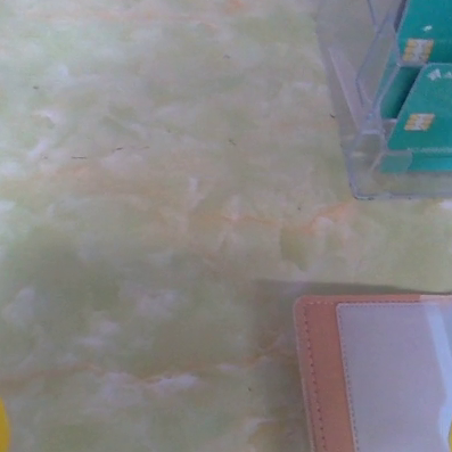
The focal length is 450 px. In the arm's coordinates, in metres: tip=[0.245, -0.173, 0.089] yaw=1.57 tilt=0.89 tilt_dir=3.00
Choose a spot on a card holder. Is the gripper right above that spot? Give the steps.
Card holder: pixel (428, 411)
Going straight down, the gripper lands at: (192, 405)
Offset right in the picture ~ 0.094 m
Offset up in the picture ~ 0.000 m
Picture right, in the arm's axes = (cos(yaw), sin(yaw)) = (cos(1.57), sin(1.57)) = (0.001, 1.000)
Picture up, in the arm's axes = (-sin(yaw), cos(yaw)) = (-1.000, 0.001)
Move = offset right * picture right + offset up * picture up = 0.094 * (0.001, 1.000) + 0.000 * (-1.000, 0.001) = (0.000, 0.094) m
Target = tip + move = (0.245, -0.173) + (0.000, 0.094) = (0.245, -0.079) m
Length of the move = sqrt(0.000**2 + 0.094**2) = 0.094 m
Lined up (within 0.02 m)? 0.094 >= 0.02, so no
